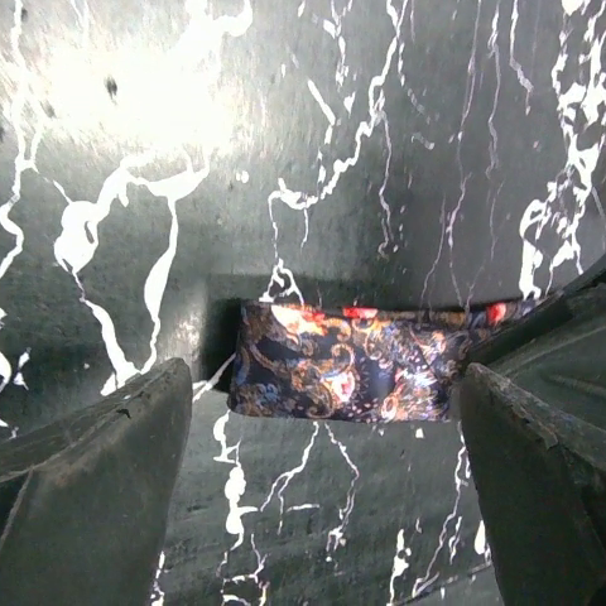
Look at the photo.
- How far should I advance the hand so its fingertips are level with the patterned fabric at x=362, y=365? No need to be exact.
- Something like 1 in.
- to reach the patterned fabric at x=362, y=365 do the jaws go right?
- yes
